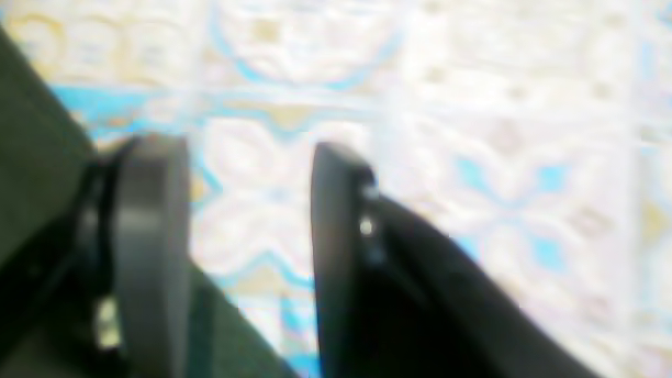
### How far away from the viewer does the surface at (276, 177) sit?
241 mm

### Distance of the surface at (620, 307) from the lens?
239 mm

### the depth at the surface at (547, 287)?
239 mm

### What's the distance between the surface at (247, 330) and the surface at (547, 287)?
113 mm

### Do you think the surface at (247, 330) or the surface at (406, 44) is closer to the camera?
the surface at (247, 330)

